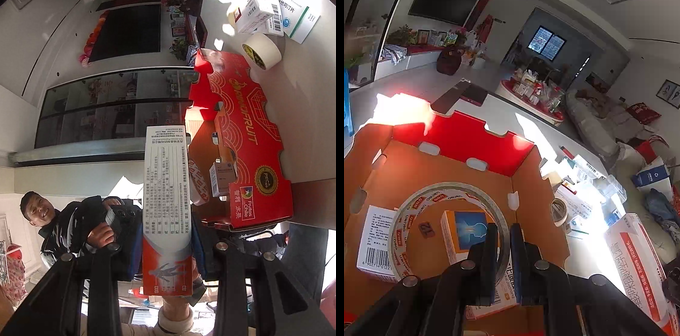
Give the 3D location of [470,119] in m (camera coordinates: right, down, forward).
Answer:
(-0.064, -0.076, 0.275)

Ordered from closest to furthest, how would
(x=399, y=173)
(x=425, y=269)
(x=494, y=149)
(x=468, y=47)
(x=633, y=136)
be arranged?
(x=425, y=269) < (x=399, y=173) < (x=494, y=149) < (x=633, y=136) < (x=468, y=47)

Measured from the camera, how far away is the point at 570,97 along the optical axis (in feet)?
11.890

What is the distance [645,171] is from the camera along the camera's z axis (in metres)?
1.264

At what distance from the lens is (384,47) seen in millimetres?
1083

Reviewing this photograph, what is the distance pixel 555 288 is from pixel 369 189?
0.245 metres

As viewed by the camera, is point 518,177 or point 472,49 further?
point 472,49

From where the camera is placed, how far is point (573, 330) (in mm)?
37

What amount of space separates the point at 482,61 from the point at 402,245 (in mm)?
3826

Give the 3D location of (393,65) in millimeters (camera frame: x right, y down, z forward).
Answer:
(-1059, -975, 1247)

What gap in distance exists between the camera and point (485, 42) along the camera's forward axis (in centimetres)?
342.7

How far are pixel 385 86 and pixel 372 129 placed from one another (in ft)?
5.563

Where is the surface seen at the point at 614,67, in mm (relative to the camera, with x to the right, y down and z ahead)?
(2936, -2887, 4068)

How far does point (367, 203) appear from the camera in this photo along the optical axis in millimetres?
177

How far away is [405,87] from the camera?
4.875 ft

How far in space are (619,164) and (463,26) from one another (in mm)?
3633

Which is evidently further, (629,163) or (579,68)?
(579,68)

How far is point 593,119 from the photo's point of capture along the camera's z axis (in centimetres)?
263.8

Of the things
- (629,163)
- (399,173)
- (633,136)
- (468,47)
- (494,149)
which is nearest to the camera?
(399,173)

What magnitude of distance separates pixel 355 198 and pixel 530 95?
1.667 meters

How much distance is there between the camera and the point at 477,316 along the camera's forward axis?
138mm

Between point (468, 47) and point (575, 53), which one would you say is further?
point (575, 53)

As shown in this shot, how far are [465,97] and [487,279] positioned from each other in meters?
0.553
